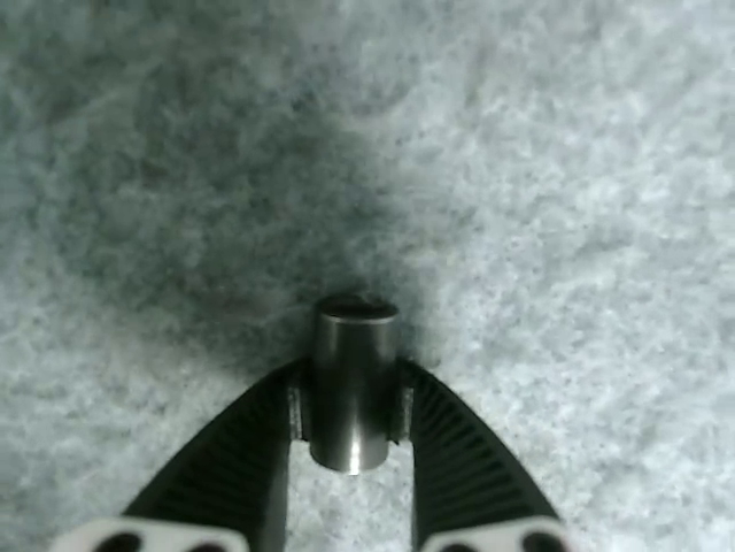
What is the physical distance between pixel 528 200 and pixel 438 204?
0.019 m

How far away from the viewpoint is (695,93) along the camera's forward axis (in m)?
0.103

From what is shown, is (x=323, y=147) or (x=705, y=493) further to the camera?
(x=705, y=493)

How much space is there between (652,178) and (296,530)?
11.5cm

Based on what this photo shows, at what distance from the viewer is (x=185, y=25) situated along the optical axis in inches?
3.86

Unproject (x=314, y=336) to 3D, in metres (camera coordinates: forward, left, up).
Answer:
(0.106, 0.014, -0.012)

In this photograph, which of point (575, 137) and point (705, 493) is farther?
point (705, 493)

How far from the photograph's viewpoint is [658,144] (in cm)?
10.5

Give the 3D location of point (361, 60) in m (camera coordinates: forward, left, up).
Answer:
(0.100, 0.004, 0.041)

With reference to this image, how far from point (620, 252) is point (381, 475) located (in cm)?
7.5

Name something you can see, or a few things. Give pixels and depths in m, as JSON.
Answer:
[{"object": "sleeve", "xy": [354, 369], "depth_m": 0.101}]

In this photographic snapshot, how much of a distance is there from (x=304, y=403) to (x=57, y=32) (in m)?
0.086

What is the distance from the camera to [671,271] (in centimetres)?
11.4

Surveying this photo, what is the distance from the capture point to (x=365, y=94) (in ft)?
0.333

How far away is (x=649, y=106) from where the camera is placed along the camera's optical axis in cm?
10.3

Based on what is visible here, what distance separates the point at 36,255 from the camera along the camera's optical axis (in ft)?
0.354

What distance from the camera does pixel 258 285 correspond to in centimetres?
11.1
